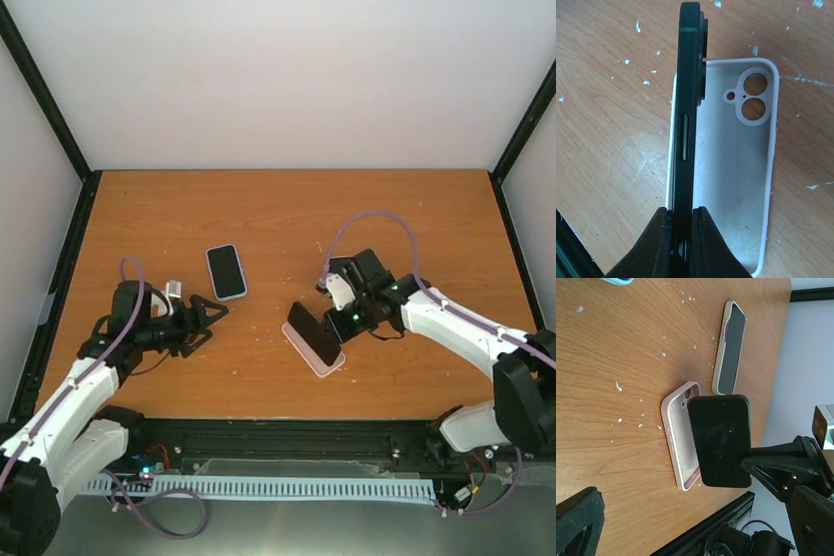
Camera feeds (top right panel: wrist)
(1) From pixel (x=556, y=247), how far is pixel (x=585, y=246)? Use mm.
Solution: Looks like 41 millimetres.
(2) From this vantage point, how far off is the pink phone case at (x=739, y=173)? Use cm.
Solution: It's 16.9 centimetres away.
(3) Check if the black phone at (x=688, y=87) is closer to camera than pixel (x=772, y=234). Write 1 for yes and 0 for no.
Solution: 1
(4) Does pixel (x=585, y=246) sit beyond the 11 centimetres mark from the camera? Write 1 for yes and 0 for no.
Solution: 1
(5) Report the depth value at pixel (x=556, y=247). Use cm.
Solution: It's about 23.5 centimetres away.
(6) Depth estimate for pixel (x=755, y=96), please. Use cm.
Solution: Around 16.3 centimetres.
